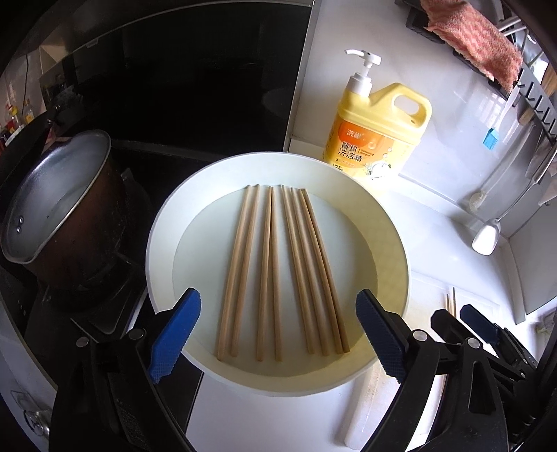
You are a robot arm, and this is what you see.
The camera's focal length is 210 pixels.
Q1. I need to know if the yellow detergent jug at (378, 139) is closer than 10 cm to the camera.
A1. no

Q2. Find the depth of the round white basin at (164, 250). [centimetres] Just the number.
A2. 20.9

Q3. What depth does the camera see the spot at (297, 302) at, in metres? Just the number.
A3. 0.230

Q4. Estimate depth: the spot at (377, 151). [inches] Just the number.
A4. 11.1

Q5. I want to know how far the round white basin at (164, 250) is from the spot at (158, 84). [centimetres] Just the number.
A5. 29.6

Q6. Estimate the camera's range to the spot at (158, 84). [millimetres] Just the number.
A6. 262

